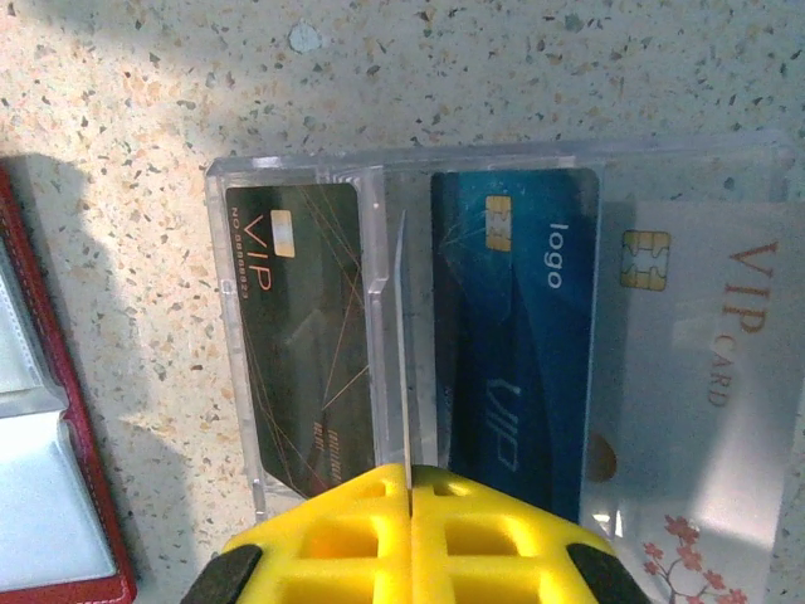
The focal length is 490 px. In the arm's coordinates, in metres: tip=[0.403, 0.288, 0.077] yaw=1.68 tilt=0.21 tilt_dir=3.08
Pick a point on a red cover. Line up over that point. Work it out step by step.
Red cover: pixel (116, 584)
Spot straight below the gripper: (408, 442)
Gap right in the picture ≈ -0.100 m
Gap up in the picture ≈ -0.076 m
Picture right, in the arm's axes = (cos(yaw), sin(yaw)) = (cos(1.68), sin(1.68)) = (-0.109, 0.994)
Picture up, in the arm's axes = (-sin(yaw), cos(yaw)) = (-0.994, -0.109)
Move = gap right × picture right + gap up × picture up = -0.100 × (-0.109, 0.994) + (-0.076) × (-0.994, -0.109) = (0.086, -0.091) m
New position = tip + move = (0.403, 0.288) + (0.086, -0.091) = (0.489, 0.197) m
Length of the move = √(0.086² + (-0.091)²) = 0.125 m
Already lined up (within 0.02 m)? 0.125 ≥ 0.02, so no
